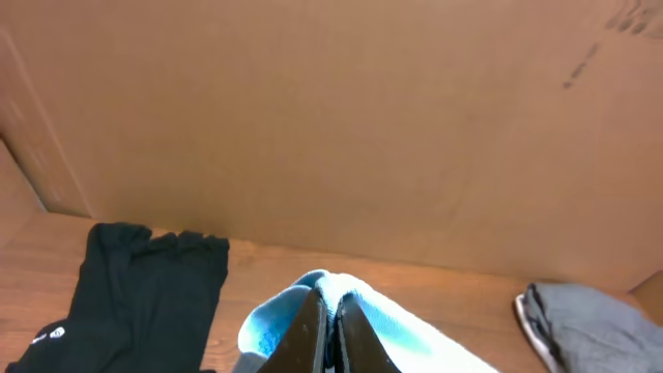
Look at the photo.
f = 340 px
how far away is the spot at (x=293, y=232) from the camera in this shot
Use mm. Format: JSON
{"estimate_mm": 809}
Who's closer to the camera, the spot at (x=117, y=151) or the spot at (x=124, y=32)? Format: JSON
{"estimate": "spot at (x=124, y=32)"}
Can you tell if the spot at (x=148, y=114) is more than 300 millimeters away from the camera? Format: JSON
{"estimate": true}
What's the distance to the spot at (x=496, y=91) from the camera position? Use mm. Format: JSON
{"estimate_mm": 555}
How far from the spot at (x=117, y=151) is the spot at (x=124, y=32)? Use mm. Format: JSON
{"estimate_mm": 248}
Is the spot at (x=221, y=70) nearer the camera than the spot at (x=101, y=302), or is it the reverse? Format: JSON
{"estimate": "spot at (x=221, y=70)"}
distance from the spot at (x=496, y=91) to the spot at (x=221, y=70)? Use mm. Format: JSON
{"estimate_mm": 449}
